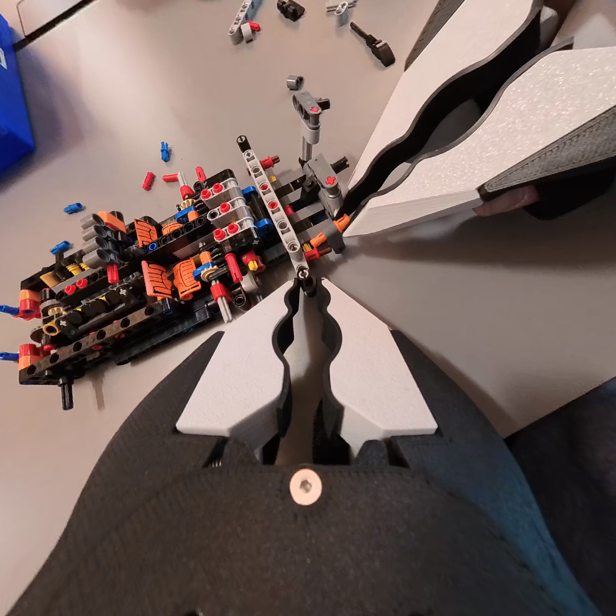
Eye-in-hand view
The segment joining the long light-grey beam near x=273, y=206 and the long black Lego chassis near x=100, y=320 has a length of 12.0 centimeters.
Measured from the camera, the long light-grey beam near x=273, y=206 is 14.9 centimeters away.
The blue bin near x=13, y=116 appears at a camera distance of 24.3 centimeters.
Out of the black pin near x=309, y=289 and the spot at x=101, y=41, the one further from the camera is the spot at x=101, y=41.
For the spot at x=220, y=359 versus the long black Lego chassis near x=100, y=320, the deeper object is the long black Lego chassis near x=100, y=320.
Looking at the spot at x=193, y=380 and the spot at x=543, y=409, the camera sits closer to the spot at x=193, y=380.
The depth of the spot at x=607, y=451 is 10.4 centimeters.
